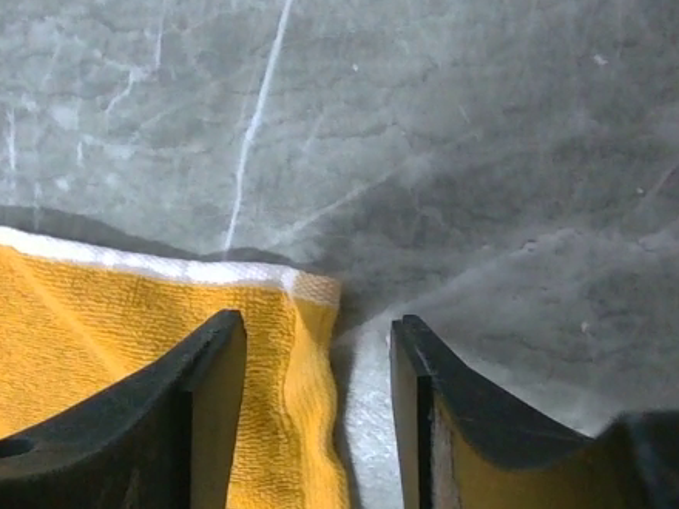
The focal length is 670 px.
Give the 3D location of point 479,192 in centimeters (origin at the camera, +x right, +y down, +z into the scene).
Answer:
(3.1, -1.4, 14.6)

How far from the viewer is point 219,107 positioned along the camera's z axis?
0.165 metres

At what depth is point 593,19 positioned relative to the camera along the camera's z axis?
0.131 meters

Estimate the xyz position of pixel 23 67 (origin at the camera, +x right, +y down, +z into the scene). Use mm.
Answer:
(-88, -52, 185)

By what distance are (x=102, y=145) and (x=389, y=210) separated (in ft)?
0.270

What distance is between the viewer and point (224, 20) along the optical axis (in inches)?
6.31

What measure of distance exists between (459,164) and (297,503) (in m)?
0.098

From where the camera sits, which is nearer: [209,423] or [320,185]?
[209,423]

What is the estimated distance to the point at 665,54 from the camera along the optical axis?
0.128m

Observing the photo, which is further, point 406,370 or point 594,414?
point 594,414

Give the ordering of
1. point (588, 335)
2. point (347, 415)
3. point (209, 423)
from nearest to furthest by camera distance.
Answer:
point (209, 423) < point (588, 335) < point (347, 415)

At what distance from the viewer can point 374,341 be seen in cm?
16.3

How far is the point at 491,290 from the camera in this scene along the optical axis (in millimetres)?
150

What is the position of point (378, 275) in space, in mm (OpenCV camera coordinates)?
(9, 5, 159)

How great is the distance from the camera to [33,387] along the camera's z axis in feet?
0.683

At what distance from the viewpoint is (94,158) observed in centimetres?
18.3

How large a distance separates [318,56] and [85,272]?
0.092 meters

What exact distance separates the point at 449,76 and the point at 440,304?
0.051 meters

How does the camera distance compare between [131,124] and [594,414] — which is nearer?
[594,414]

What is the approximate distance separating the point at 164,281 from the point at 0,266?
6.0 cm

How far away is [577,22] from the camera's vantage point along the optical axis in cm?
13.2

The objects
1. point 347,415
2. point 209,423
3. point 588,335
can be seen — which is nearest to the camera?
point 209,423
